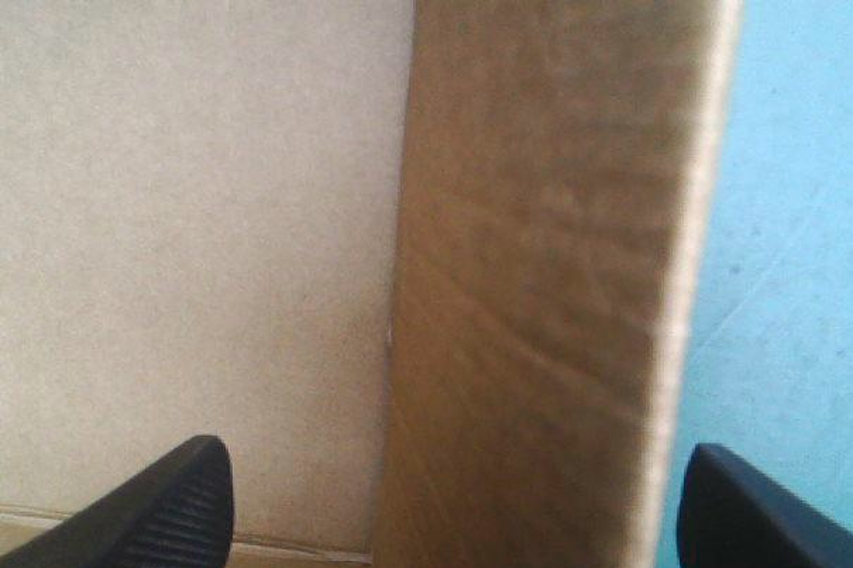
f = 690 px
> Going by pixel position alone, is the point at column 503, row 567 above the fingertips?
no
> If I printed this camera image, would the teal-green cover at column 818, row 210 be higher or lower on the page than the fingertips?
higher
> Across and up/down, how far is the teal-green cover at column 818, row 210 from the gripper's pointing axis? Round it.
8 cm right; 4 cm up
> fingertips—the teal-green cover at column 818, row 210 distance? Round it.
about 10 cm
